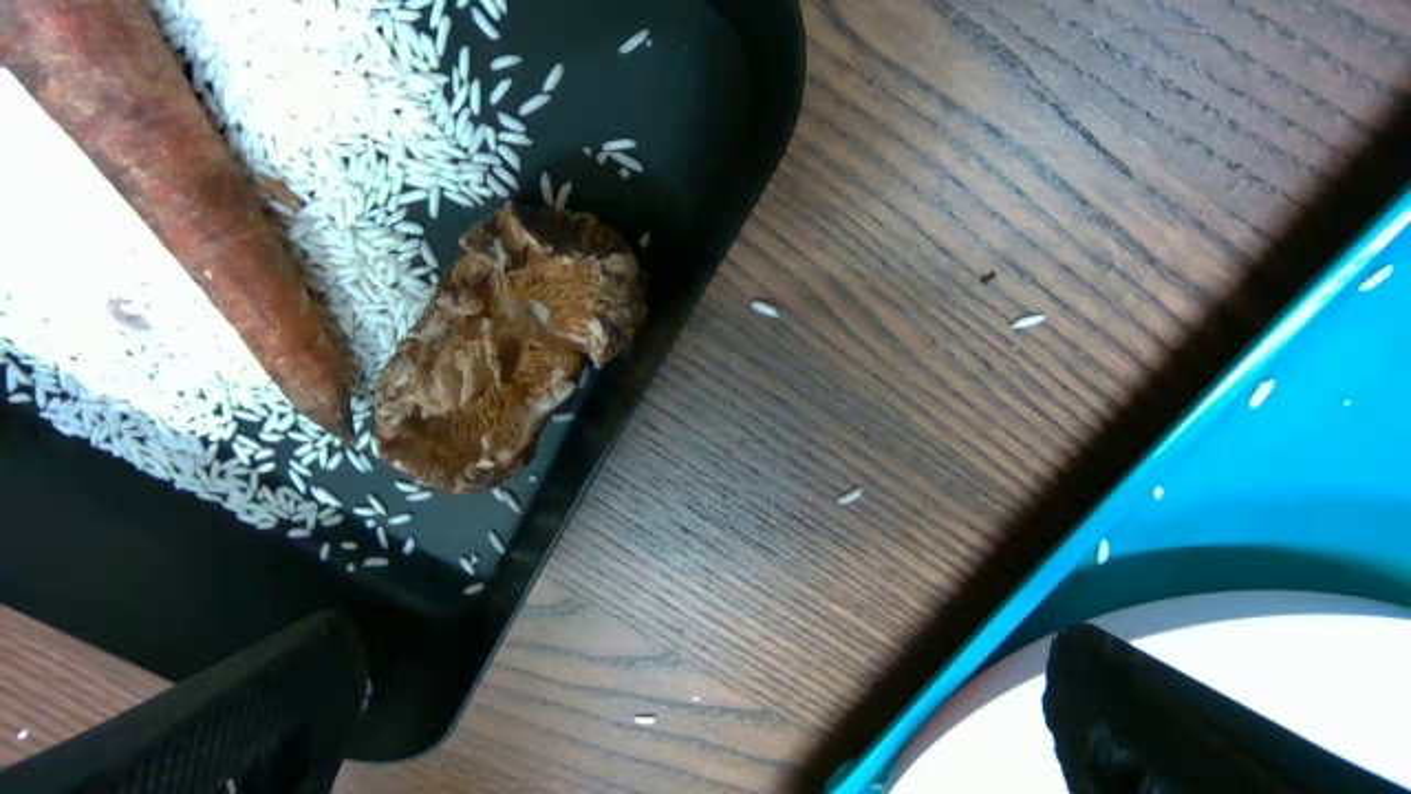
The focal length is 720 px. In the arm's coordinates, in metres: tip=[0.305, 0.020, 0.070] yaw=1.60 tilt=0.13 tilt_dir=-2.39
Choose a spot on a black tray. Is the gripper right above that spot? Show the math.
Black tray: at (135, 565)
Going straight down, the gripper lands at: (733, 426)
Error right in the picture ≈ -0.144 m
Error up in the picture ≈ -0.036 m
Picture right, in the arm's axes = (cos(yaw), sin(yaw)) = (cos(1.60), sin(1.60)) = (-0.029, 1.000)
Picture up, in the arm's axes = (-sin(yaw), cos(yaw)) = (-1.000, -0.029)
Move = error right × picture right + error up × picture up = -0.144 × (-0.029, 1.000) + (-0.036) × (-1.000, -0.029) = (0.040, -0.143) m
Target = tip + move = (0.305, 0.020) + (0.040, -0.143) = (0.345, -0.123) m
Distance to move = √(0.040² + (-0.143)²) = 0.148 m
Lined up (within 0.02 m)? 0.148 ≥ 0.02, so no
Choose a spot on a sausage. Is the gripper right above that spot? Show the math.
Sausage: at (84, 54)
Going straight down, the gripper lands at: (733, 426)
Error right in the picture ≈ -0.116 m
Error up in the picture ≈ 0.076 m
Picture right, in the arm's axes = (cos(yaw), sin(yaw)) = (cos(1.60), sin(1.60)) = (-0.029, 1.000)
Picture up, in the arm's axes = (-sin(yaw), cos(yaw)) = (-1.000, -0.029)
Move = error right × picture right + error up × picture up = -0.116 × (-0.029, 1.000) + 0.076 × (-1.000, -0.029) = (-0.073, -0.118) m
Target = tip + move = (0.305, 0.020) + (-0.073, -0.118) = (0.232, -0.098) m
Distance to move = √((-0.073)² + (-0.118)²) = 0.139 m
Lined up (within 0.02 m)? 0.139 ≥ 0.02, so no
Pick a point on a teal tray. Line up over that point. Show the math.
Teal tray: at (1262, 503)
Going straight down, the gripper lands at: (733, 426)
Error right in the picture ≈ 0.120 m
Error up in the picture ≈ -0.012 m
Picture right, in the arm's axes = (cos(yaw), sin(yaw)) = (cos(1.60), sin(1.60)) = (-0.029, 1.000)
Picture up, in the arm's axes = (-sin(yaw), cos(yaw)) = (-1.000, -0.029)
Move = error right × picture right + error up × picture up = 0.120 × (-0.029, 1.000) + (-0.012) × (-1.000, -0.029) = (0.009, 0.120) m
Target = tip + move = (0.305, 0.020) + (0.009, 0.120) = (0.314, 0.140) m
Distance to move = √(0.009² + 0.120²) = 0.120 m
Already lined up (within 0.02 m)? 0.120 ≥ 0.02, so no
